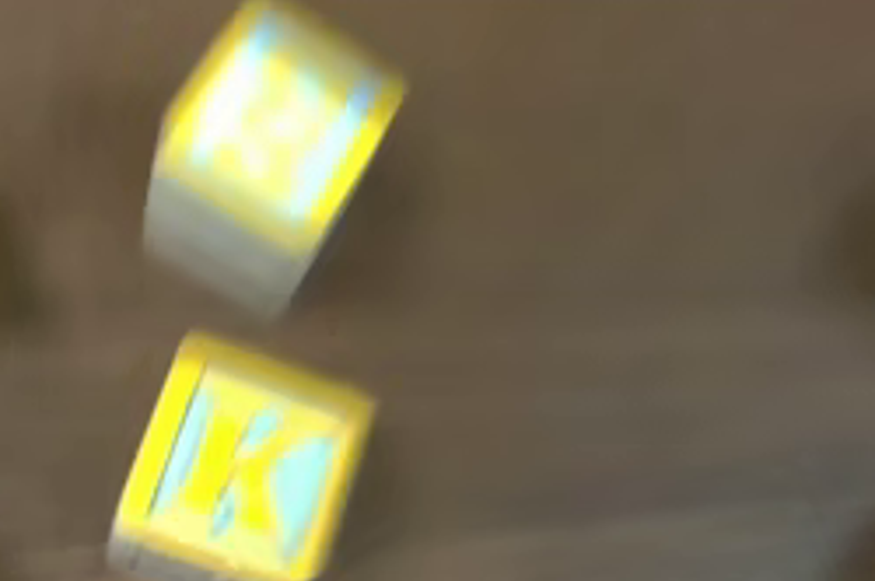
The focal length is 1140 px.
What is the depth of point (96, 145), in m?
0.217
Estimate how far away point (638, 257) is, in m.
0.237
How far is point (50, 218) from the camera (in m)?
0.211
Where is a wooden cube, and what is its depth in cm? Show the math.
Pixel: (288, 103)
Endpoints: (173, 102), (344, 197)
Apparent size = sqrt((344 - 173)^2 + (197 - 102)^2) = 196 px
True size ≈ 3.3 cm
Distance = focal length * true size / apparent size = 1140 * 3.3 / 196 = 19.2 cm
